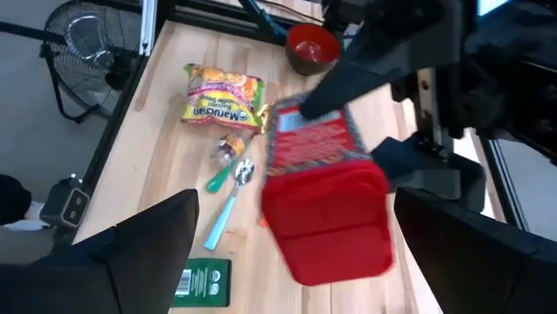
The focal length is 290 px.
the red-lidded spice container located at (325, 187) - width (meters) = 0.04
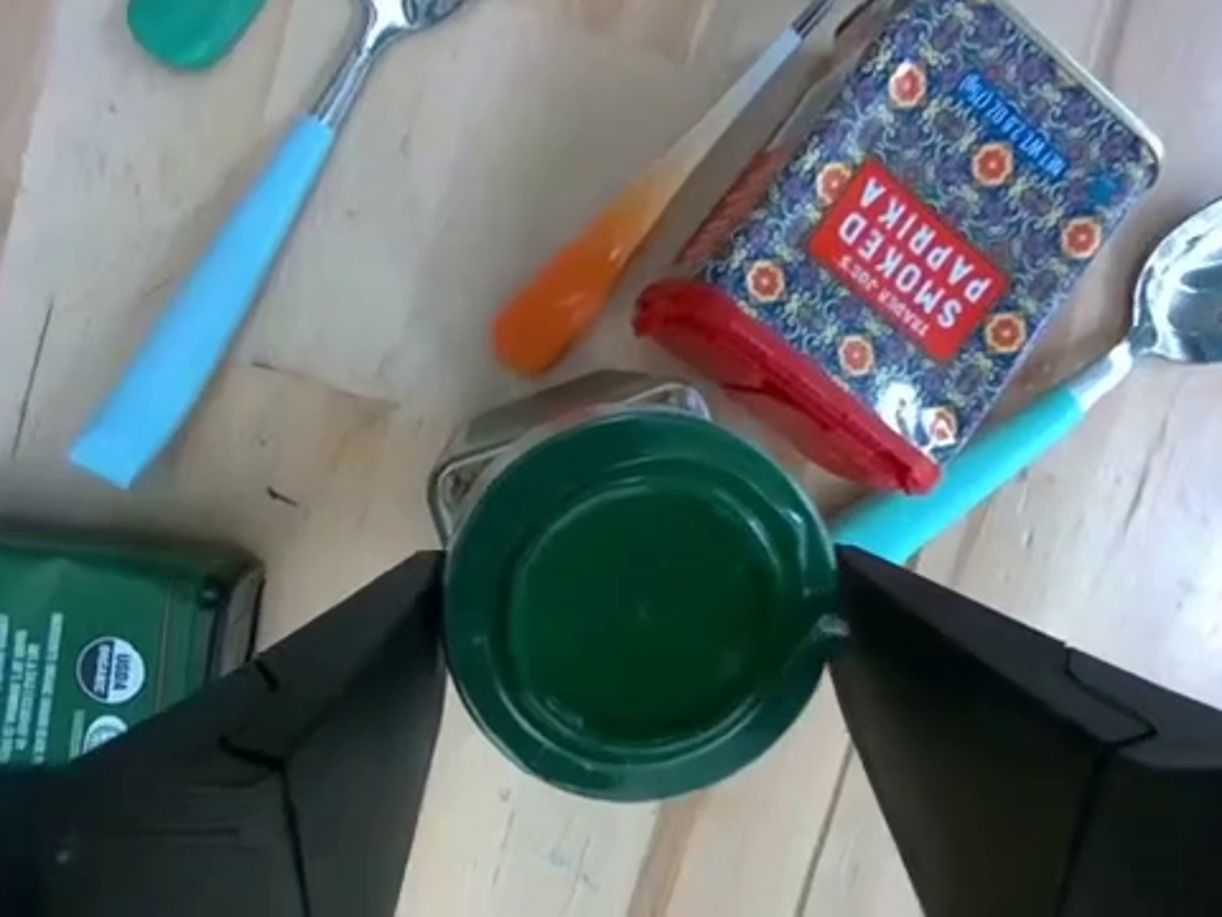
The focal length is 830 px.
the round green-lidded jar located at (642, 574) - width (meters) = 0.04
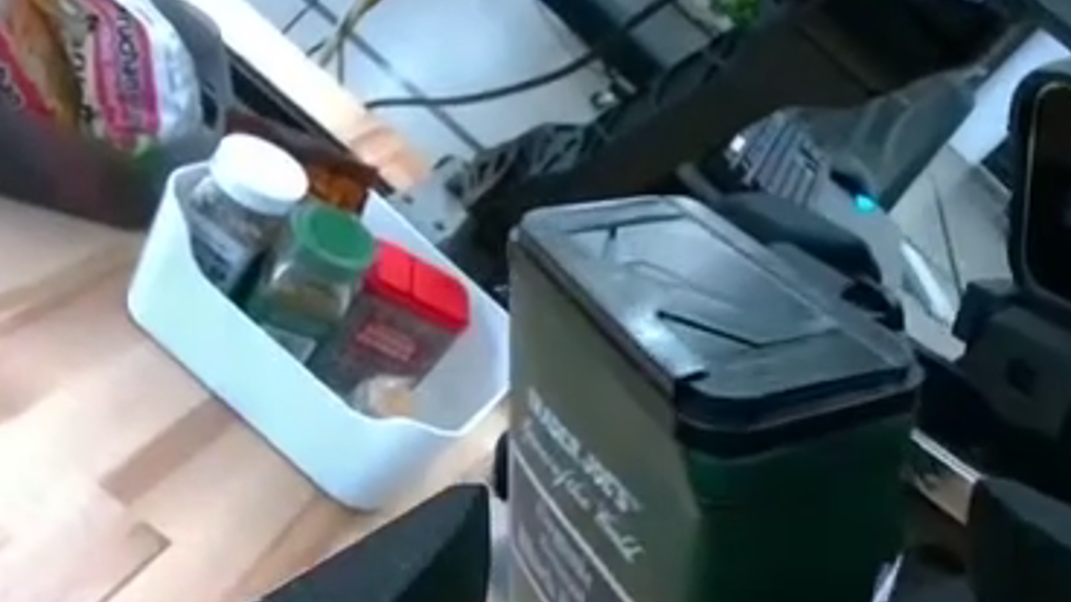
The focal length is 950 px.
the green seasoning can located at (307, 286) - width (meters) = 0.04
